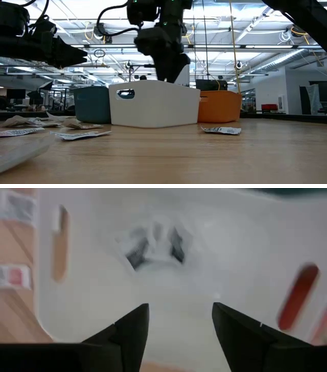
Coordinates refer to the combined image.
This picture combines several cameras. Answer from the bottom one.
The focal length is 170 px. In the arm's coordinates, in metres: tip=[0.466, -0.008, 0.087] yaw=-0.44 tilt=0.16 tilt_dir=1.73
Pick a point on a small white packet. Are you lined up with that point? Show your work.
Small white packet: at (153, 246)
Where the gripper would land: (180, 280)
Offset right in the picture ~ -0.029 m
Offset up in the picture ~ 0.037 m
Picture right, in the arm's axes = (cos(yaw), sin(yaw)) = (cos(-0.44), sin(-0.44)) = (0.905, -0.426)
Picture up, in the arm's axes = (-sin(yaw), cos(yaw)) = (0.426, 0.905)
Move = offset right * picture right + offset up * picture up = -0.029 * (0.905, -0.426) + 0.037 * (0.426, 0.905) = (-0.010, 0.046) m
Target = tip + move = (0.466, -0.008) + (-0.010, 0.046) = (0.456, 0.038) m
Distance to move = sqrt((-0.010)**2 + 0.046**2) = 0.047 m
Lined up (within 0.02 m)? 0.047 >= 0.02, so no
